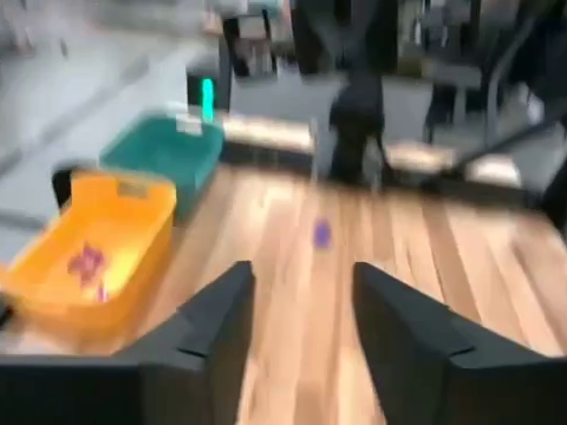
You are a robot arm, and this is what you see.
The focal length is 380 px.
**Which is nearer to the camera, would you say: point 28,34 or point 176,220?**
point 176,220

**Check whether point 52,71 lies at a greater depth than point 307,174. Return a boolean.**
True

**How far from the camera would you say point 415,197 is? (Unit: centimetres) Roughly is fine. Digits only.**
68

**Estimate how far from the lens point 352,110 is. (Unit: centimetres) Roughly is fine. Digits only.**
62

